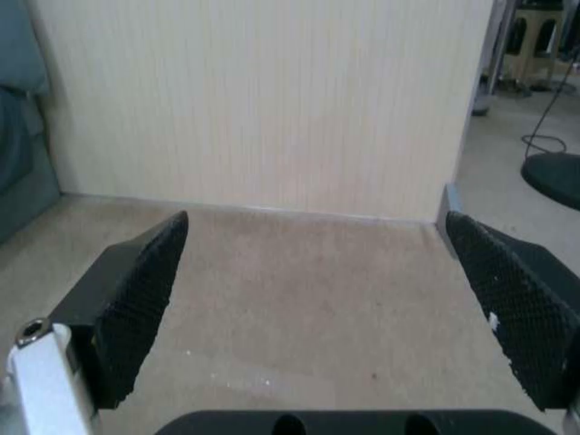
- whats closer to the camera the spot at pixel x=342, y=333 or the spot at pixel x=346, y=157
Return JSON.
- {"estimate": "spot at pixel x=342, y=333"}
- distance camera the spot at pixel x=439, y=360
Report lengths in mm. Return JSON.
- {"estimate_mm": 555}
- Checking: how far is the spot at pixel x=40, y=32 from my camera right now in mm? Return JSON.
- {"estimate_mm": 768}
- How far is the spot at pixel x=131, y=31 away from the spot at pixel x=40, y=32 in mm? Return JSON.
- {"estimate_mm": 256}
- Estimate depth: the spot at pixel x=507, y=183. Report lengths in mm. Return JSON.
- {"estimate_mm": 1135}
- Depth estimate for the spot at pixel x=387, y=54, please. Report lengths in mm. Return JSON.
- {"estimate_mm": 689}
- How far do you reckon the spot at pixel x=387, y=54 is from the spot at pixel x=346, y=157 in mm? Return JSON.
- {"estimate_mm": 218}
- Distance of the spot at pixel x=131, y=31 from the lens in mm? Return JSON.
- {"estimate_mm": 739}
